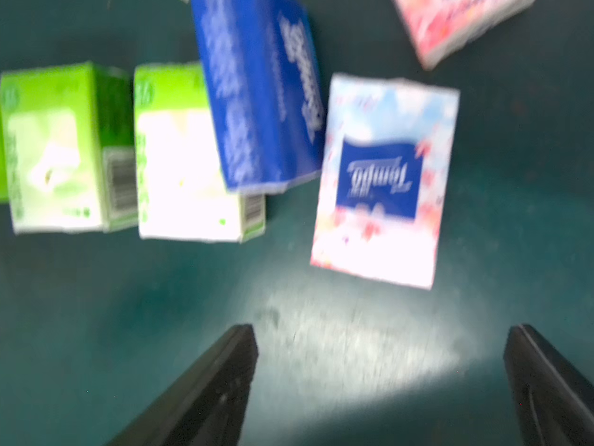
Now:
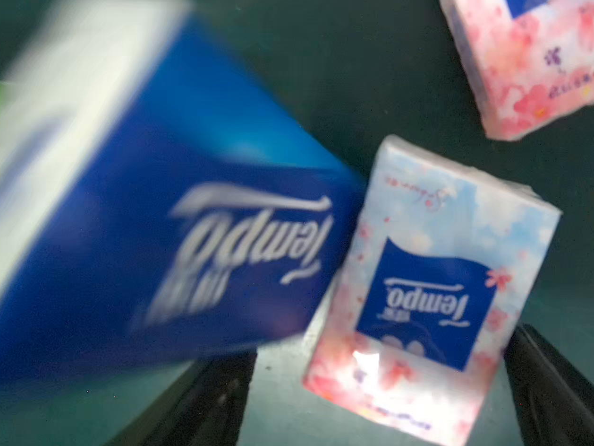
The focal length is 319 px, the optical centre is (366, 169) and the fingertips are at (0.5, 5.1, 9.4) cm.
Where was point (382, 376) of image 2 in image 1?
[360, 236]
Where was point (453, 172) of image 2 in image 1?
[379, 82]
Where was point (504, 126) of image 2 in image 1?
[422, 46]
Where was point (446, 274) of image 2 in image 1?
[388, 152]
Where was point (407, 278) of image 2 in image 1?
[362, 159]
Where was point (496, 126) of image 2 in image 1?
[419, 48]
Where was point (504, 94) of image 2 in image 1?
[419, 24]
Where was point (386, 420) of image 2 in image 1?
[370, 272]
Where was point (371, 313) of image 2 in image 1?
[344, 192]
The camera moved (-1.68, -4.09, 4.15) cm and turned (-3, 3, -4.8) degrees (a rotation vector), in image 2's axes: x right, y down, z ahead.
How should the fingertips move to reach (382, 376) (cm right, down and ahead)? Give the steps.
Same point in image 1: (360, 236)
Lens distortion: small
With the camera's turn undone = (360, 236) rotated by (3, -3, 4.8) degrees = (339, 217)
Shift in y = 217 - 376 = -159 px
Pixels from centre = 217 - 169 = 48 px
Depth = (focal length × move down - pixels from centre × move ahead) / shift = (319 × (-4.09) - 48 × 4.15) / (-159) = (-1304.71 - 199.2) / (-159) = -1503.91 / (-159) = 9.5 cm
Right of the camera ≈ 0.5 cm
Down from the camera ≈ 5.7 cm
From the fingertips = (right, down, depth) - fingertips = (0.5, 5.7, 9.5) - (0.5, 5.1, 9.4) = (0.0, 0.6, 0.1) cm
Would the fingertips close on that exact spot? yes
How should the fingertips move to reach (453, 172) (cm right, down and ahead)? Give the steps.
Same point in image 1: (379, 82)
Lens distortion: small, but non-square pixels can throw off triangulation
Depth by eye ≈ 8.2 cm
Right of the camera = (x - centre x) × depth / focal length = (453 - 366) × 8.2 / 319 = 2.2 cm
Down from the camera = (y - centre y) × depth / focal length = (172 - 169) × 8.2 / 319 = 0.1 cm
From the fingertips = (right, down, depth) - fingertips = (2.2, 0.1, 8.2) - (0.5, 5.1, 9.4) = (1.7, -5.0, -1.2) cm
Would the fingertips close on that exact spot? no
